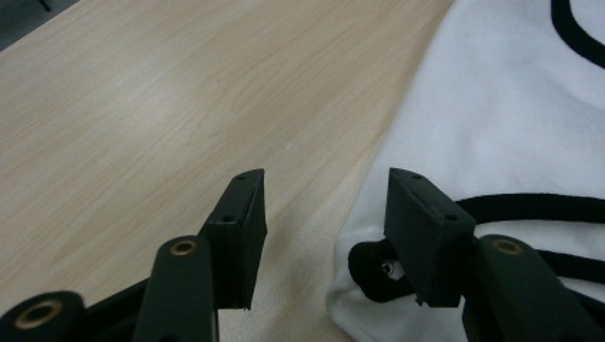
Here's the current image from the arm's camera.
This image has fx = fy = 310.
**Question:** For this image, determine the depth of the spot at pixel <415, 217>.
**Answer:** 7.7 centimeters

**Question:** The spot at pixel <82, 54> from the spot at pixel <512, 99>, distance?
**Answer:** 23.6 centimeters

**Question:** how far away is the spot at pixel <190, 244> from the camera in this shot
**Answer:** 6.7 centimeters

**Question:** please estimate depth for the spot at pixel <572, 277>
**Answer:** 8.9 centimeters

